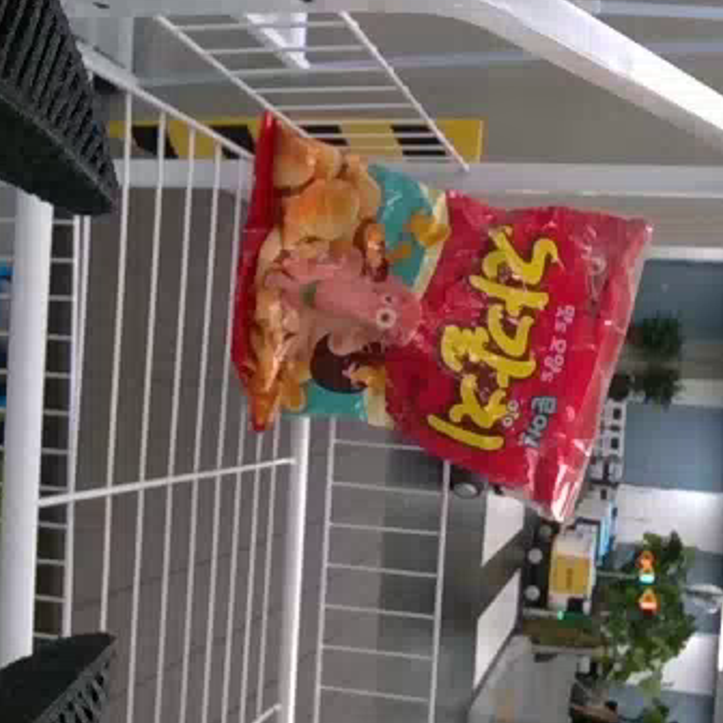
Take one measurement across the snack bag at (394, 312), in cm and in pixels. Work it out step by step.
True size ≈ 20.9 cm
Opposite edges: (240, 269), (609, 372)
Size in the image = √((609 − 240)² + (372 − 269)²) = 383 px
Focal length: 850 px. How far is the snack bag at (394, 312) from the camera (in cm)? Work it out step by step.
Depth = focal length × true size / size in the image = 850 × 20.9 / 383 = 46.4 cm
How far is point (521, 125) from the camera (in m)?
1.54
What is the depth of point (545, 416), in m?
0.46
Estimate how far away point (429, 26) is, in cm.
153.9
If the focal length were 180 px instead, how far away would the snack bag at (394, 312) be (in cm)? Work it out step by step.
Depth = focal length × true size / size in the image = 180 × 20.9 / 383 = 9.8 cm
